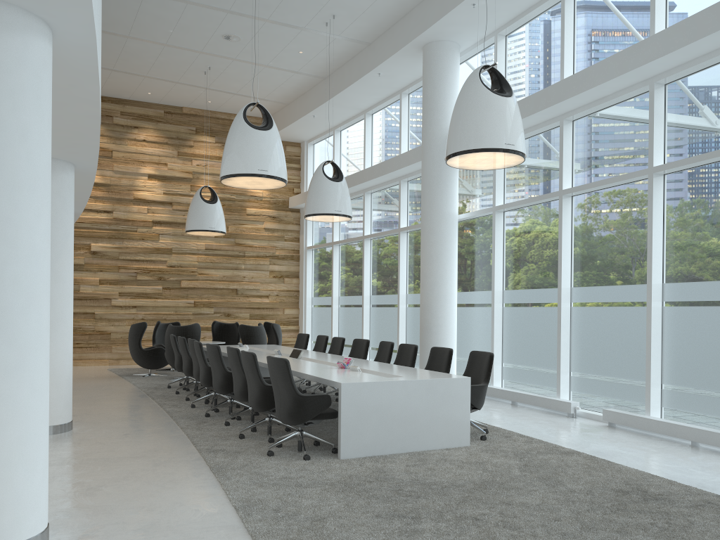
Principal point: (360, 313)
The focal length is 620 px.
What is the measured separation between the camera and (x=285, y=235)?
57.1ft

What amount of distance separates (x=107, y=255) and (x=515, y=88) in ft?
34.7

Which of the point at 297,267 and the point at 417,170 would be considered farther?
the point at 297,267

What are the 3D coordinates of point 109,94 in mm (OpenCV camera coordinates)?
(-6179, -5390, 15372)

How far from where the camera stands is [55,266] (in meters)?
7.01

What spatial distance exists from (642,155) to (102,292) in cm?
1263

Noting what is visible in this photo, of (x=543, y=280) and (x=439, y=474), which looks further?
(x=543, y=280)

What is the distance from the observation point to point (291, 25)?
1154 cm

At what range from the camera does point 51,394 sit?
699 centimetres

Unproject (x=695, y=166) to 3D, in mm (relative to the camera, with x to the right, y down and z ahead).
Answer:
(3831, -1680, 7130)

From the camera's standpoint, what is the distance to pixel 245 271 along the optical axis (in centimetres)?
1697

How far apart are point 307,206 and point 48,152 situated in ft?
24.4

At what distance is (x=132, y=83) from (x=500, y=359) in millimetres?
10679

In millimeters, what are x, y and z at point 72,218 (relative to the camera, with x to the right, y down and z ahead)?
(-3345, -1105, 7261)

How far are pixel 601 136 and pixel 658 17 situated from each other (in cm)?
155

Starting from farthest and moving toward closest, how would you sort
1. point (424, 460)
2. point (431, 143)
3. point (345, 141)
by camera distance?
point (345, 141), point (431, 143), point (424, 460)

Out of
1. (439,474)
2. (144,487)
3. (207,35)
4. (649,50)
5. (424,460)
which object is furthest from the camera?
(207,35)

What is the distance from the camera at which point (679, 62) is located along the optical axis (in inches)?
279

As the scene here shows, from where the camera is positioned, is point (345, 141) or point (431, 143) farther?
point (345, 141)

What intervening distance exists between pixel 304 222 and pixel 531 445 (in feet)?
39.1

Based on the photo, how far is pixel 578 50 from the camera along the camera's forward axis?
8937 millimetres

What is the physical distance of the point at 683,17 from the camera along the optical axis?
24.1 ft

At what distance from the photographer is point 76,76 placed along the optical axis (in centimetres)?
452
